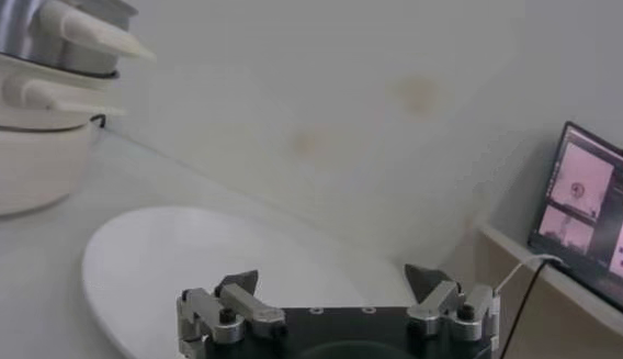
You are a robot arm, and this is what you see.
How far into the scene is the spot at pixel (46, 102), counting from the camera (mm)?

278 millimetres

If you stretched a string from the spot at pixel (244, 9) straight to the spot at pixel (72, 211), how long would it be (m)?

0.464 metres

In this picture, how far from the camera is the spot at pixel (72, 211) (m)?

0.397 metres

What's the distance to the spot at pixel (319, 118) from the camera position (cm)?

70.6 centimetres

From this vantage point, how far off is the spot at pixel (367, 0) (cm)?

67.1 centimetres

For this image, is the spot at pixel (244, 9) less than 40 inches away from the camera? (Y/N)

Y

